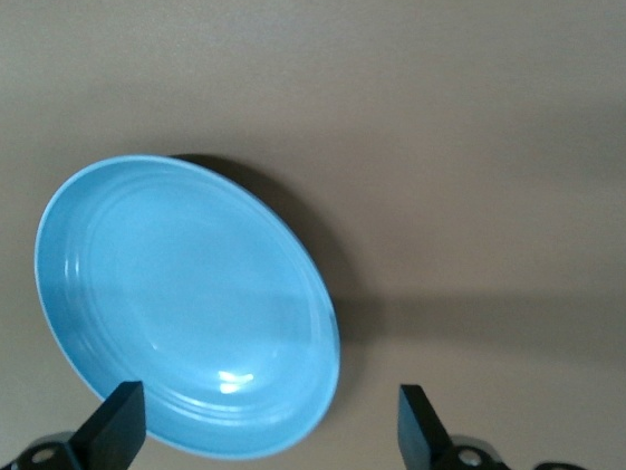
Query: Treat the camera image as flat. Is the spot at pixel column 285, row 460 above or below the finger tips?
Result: below
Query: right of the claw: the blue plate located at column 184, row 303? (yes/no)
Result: no
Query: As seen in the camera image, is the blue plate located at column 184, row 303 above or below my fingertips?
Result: above
